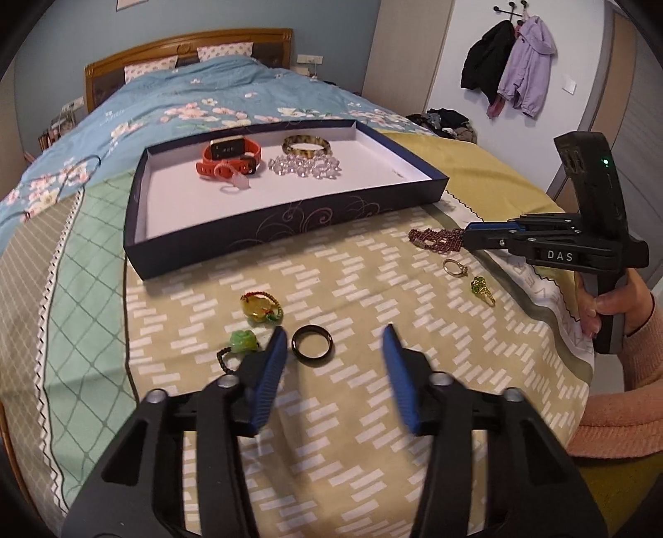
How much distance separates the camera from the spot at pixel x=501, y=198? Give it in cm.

The depth is 32.1 cm.

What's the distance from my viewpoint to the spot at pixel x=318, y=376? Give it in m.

I'd say 0.123 m.

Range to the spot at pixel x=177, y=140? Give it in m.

It's 0.233 m away.

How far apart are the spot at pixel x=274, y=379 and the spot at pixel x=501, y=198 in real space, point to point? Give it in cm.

Best guess: 39.3 cm.

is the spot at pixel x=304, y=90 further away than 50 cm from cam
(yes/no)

Yes

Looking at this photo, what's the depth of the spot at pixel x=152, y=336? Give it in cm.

Around 11.6 cm.

